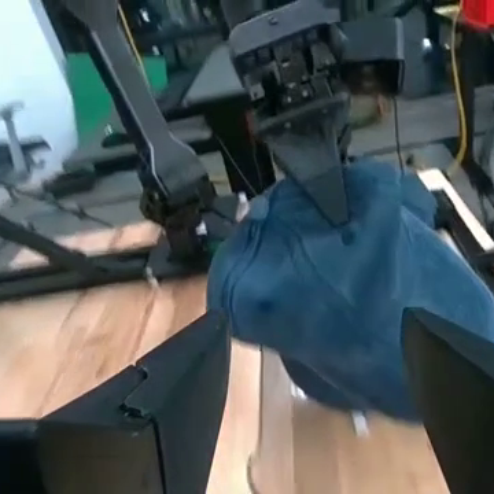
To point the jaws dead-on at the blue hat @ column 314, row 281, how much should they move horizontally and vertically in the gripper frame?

The sideways and vertical offset from the gripper's axis to the blue hat @ column 314, row 281 is 1 centimetre to the right and 7 centimetres down.

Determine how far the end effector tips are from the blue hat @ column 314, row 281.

The blue hat @ column 314, row 281 is located 18 centimetres from the end effector's fingertips.

